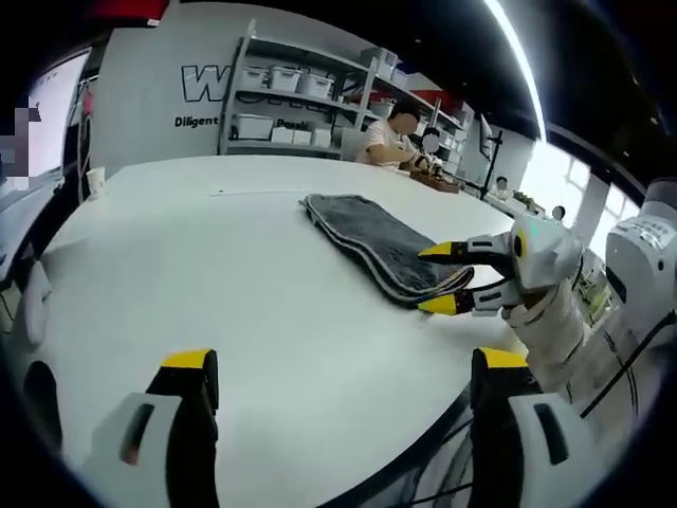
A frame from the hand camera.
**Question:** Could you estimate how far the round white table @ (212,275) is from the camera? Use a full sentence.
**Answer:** The round white table @ (212,275) appears at a camera distance of 0.25 meters.

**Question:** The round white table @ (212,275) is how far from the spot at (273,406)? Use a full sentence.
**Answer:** distance from the spot at (273,406) to the round white table @ (212,275) is roughly 0.18 meters

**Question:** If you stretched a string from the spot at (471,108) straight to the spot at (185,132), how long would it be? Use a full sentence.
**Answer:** The vector from the spot at (471,108) to the spot at (185,132) has a length of 5.80 meters.

